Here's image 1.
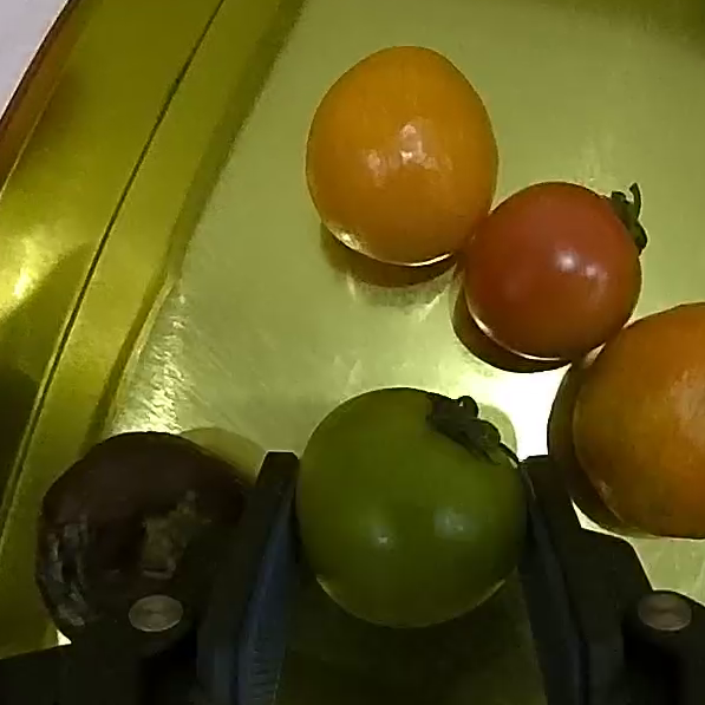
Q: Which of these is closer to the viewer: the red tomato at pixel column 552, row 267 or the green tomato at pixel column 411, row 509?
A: Should be the green tomato.
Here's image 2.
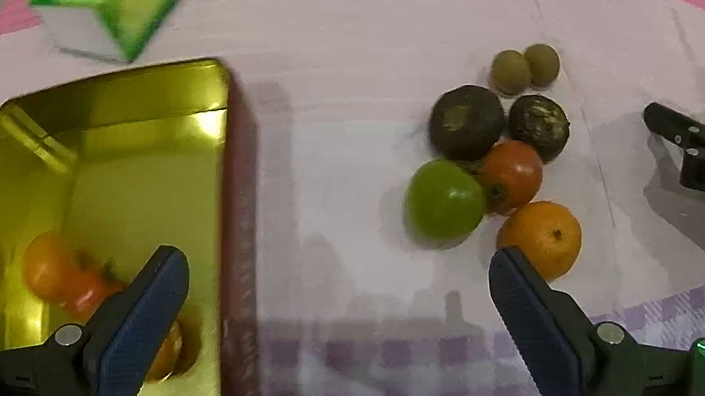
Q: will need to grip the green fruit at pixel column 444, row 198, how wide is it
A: 1.4 inches wide.
